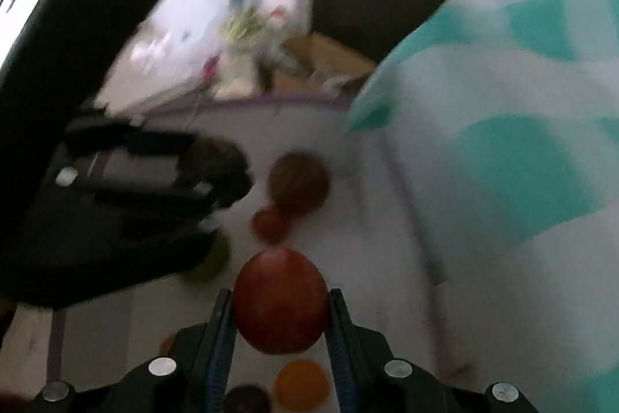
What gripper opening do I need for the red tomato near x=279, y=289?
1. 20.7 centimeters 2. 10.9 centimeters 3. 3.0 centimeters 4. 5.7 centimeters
3

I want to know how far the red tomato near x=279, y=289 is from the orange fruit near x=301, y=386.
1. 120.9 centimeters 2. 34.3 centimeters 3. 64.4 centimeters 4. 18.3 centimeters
4

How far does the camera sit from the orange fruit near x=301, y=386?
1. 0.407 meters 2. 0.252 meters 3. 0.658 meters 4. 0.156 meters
2

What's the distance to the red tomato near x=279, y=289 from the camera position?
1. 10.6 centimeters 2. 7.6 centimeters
1

